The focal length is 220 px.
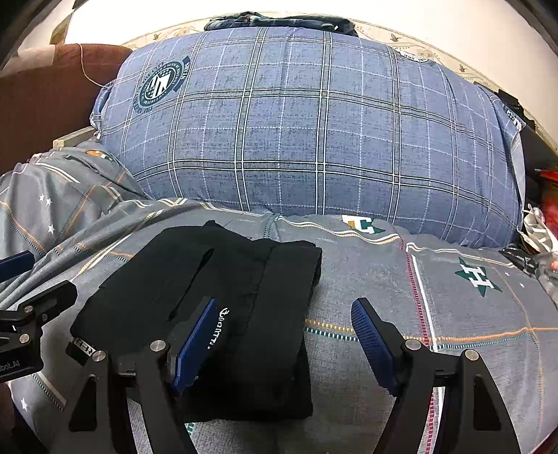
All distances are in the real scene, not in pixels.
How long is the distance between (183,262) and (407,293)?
0.797 feet

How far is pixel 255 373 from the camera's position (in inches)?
4.12

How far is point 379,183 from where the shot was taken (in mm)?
403

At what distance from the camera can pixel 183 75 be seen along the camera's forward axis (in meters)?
0.397

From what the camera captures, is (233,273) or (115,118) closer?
(233,273)

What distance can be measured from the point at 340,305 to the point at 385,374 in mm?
148

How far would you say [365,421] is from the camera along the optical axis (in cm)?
10.5

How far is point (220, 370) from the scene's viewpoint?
0.104 m

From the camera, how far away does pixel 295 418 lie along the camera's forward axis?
0.108 meters

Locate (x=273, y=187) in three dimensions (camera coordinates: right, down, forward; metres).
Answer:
(-0.010, -0.076, 0.430)

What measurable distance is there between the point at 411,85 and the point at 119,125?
70.0 cm

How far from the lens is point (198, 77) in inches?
15.60

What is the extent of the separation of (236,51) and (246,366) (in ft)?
1.815

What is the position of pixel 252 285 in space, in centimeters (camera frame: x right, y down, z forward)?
(-1.9, 4.2, 15.7)

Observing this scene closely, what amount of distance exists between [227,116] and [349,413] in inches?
19.11

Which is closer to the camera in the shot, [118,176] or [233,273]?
[233,273]

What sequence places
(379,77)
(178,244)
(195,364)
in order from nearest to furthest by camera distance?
(195,364), (178,244), (379,77)

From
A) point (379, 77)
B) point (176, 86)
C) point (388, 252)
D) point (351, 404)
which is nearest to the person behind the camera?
point (351, 404)

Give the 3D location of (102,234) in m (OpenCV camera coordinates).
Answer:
(-0.280, 0.006, 0.274)

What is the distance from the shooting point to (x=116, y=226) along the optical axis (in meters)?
0.304

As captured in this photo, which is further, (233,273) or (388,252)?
(388,252)

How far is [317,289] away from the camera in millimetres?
233

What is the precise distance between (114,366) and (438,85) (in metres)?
0.662
